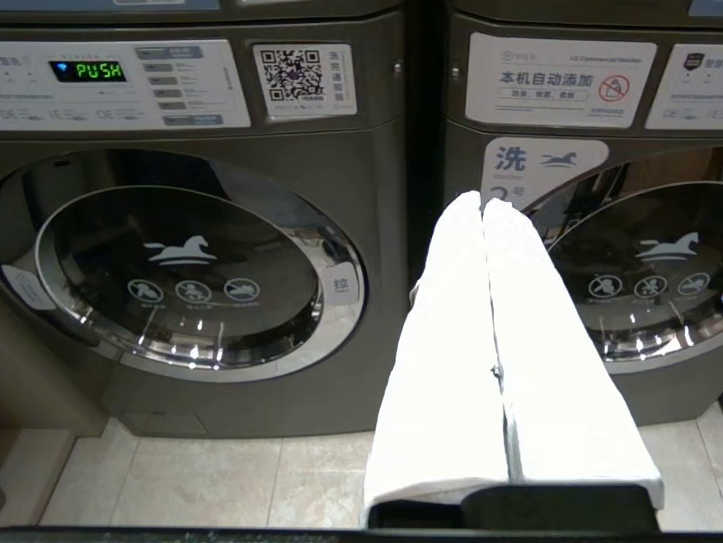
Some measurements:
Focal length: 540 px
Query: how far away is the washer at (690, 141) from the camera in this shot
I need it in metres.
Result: about 0.637 metres
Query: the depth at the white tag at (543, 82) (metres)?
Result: about 0.577 metres
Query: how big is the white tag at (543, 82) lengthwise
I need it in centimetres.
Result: about 19.0 centimetres
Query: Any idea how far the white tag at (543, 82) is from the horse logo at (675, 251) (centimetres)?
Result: about 39.2 centimetres
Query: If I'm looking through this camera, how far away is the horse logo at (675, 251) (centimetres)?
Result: about 81.8 centimetres
